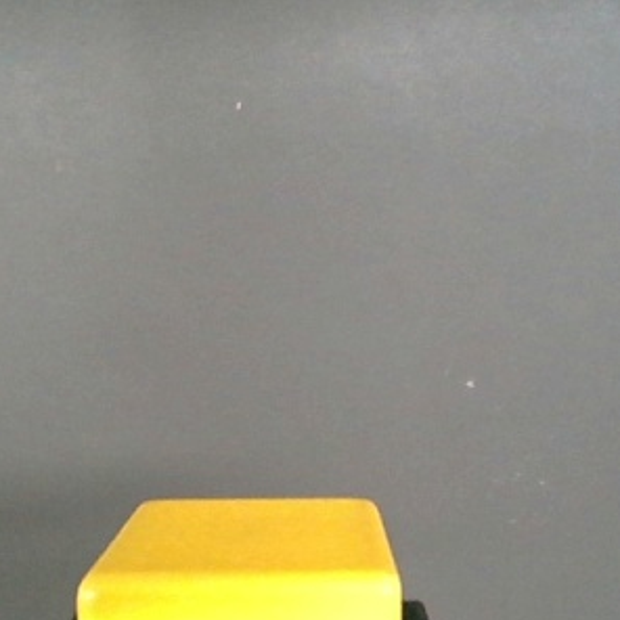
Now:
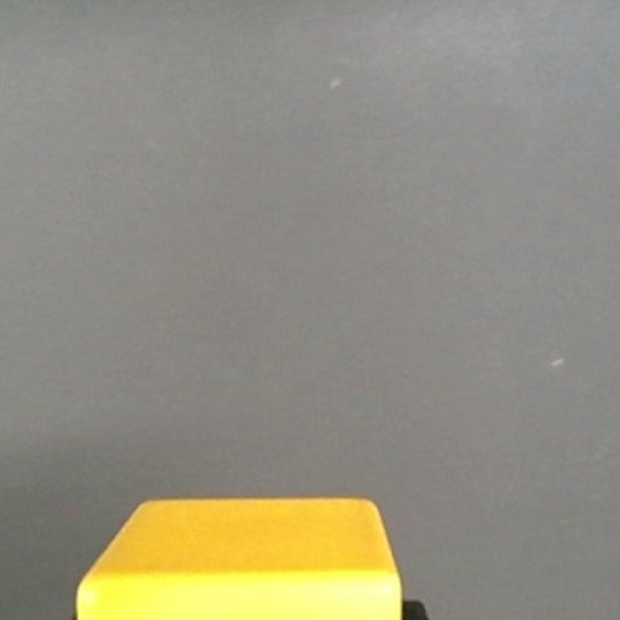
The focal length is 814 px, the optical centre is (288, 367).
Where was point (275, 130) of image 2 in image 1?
[181, 153]
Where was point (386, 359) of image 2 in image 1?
[297, 379]
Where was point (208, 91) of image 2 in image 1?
[114, 114]
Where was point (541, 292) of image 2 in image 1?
[451, 312]
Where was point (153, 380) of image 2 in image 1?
[66, 400]
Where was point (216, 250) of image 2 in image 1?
[125, 271]
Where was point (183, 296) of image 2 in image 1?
[93, 316]
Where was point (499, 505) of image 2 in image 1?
[416, 527]
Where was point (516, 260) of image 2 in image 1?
[425, 280]
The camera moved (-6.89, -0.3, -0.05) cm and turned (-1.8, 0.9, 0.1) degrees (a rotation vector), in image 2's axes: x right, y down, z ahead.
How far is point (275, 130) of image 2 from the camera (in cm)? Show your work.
In image 1: (181, 153)
Lens distortion: small
Corrected for the turn = (181, 153) rotated by (1.8, -0.9, -0.1) degrees = (167, 125)
Shift in x = 167 - 275 = -108 px
Pixels from centre = 167 - 288 = -121 px
Depth = (focal length * move right - pixels from centre * move ahead) / shift = (814 * (-6.89) - (-121) * (-0.05)) / (-108) = (-5608.46 - 6.05) / (-108) = -5614.51 / (-108) = 52.0 cm
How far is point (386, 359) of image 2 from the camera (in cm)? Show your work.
In image 1: (297, 379)
Lens distortion: small
Corrected for the turn = (297, 379) rotated by (1.8, -0.9, -0.1) degrees = (284, 353)
Shift in x = 284 - 386 = -102 px
Pixels from centre = 284 - 288 = -4 px
Depth = (focal length * move right - pixels from centre * move ahead) / shift = (814 * (-6.89) - (-4) * (-0.05)) / (-102) = (-5608.46 - 0.2) / (-102) = -5608.66 / (-102) = 55.0 cm
